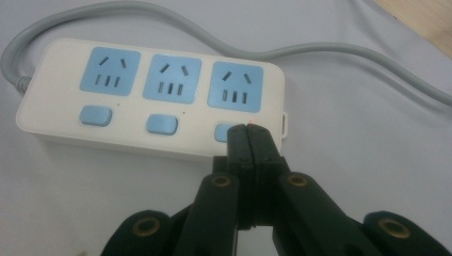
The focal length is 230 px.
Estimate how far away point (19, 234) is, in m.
0.15
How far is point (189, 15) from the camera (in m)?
0.21
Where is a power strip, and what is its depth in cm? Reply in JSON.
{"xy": [130, 98], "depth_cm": 14.9}
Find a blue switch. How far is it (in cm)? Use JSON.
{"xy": [95, 114], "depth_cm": 14.3}
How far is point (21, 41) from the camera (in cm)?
19.0
